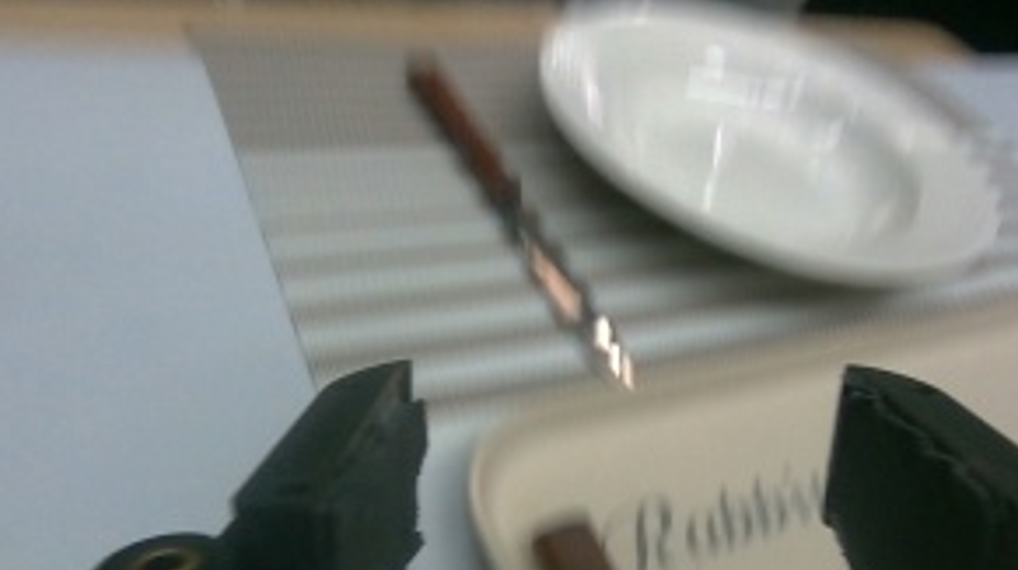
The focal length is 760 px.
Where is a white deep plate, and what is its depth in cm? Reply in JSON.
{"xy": [760, 131], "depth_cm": 38.7}
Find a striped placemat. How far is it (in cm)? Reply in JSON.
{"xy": [404, 281], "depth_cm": 26.5}
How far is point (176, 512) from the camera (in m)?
0.190
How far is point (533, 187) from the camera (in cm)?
31.9
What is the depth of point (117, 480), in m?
0.192
